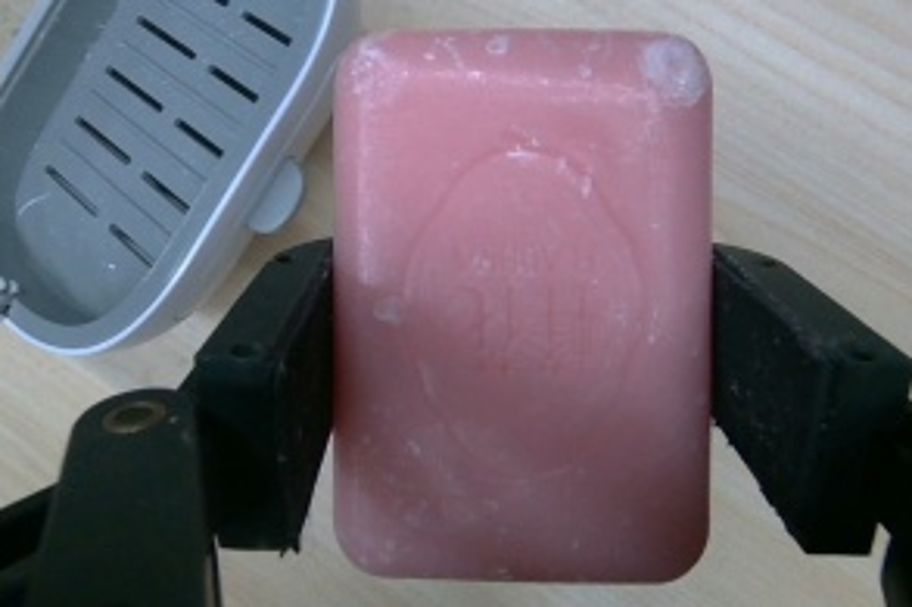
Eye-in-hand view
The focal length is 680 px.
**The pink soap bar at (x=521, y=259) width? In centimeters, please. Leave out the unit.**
4.7

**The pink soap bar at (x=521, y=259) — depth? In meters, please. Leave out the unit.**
0.083

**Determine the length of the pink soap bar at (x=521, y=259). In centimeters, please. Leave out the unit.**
6.9

